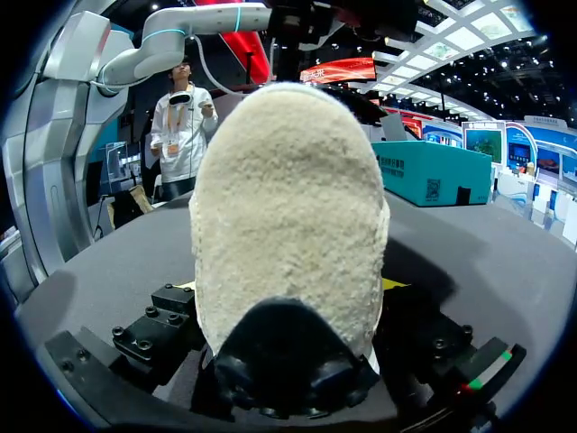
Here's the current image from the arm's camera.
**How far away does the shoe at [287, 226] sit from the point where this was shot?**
0.054 metres.

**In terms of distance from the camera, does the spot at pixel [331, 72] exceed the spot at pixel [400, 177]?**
Yes.

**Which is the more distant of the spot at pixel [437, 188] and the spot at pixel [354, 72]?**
The spot at pixel [354, 72].

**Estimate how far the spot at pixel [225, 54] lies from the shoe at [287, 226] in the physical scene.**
4.736 metres.

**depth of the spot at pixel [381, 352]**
0.059 metres.

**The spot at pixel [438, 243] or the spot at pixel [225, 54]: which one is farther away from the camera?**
The spot at pixel [225, 54].

